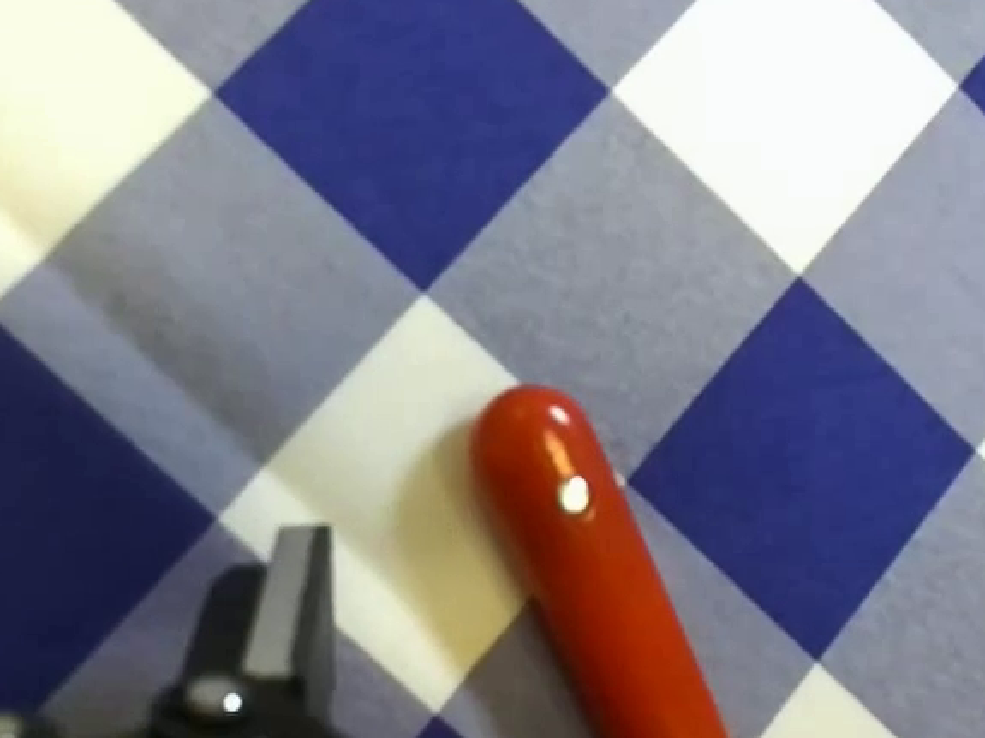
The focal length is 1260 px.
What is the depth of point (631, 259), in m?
0.19
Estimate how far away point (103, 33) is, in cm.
17.5
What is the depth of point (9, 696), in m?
0.16
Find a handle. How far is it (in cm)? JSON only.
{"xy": [549, 487], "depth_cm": 17.1}
